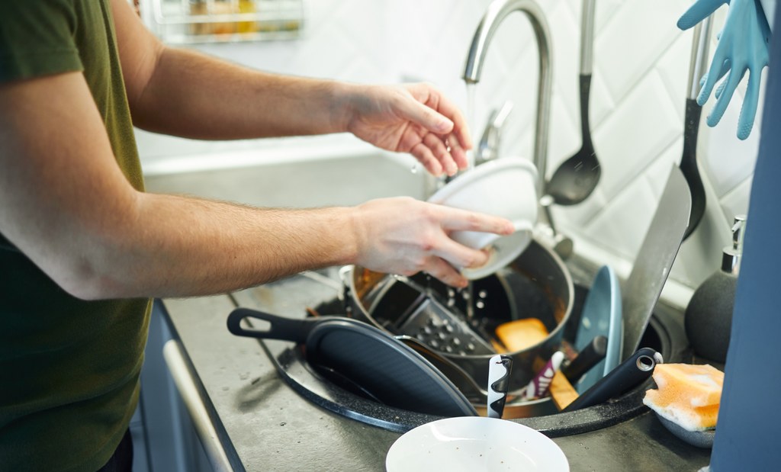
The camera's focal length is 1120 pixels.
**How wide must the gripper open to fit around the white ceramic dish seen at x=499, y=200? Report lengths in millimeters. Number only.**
123

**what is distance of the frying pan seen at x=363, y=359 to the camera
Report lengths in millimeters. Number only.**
1168

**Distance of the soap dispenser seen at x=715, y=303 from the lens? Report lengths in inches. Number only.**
47.1

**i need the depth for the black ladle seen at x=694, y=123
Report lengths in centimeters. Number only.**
127.3

